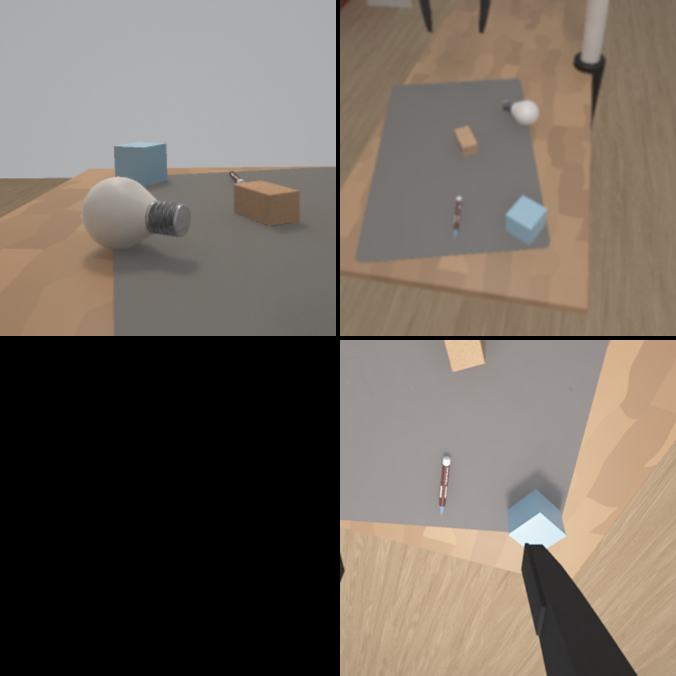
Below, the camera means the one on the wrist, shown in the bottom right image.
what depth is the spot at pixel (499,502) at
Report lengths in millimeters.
482 mm.
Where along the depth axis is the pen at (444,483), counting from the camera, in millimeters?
448 mm.
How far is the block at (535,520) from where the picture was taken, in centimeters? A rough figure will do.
44 cm.
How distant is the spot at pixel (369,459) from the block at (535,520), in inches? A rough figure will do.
9 in.
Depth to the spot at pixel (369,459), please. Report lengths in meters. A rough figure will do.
0.43 m.
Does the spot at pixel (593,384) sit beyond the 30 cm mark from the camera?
Yes.
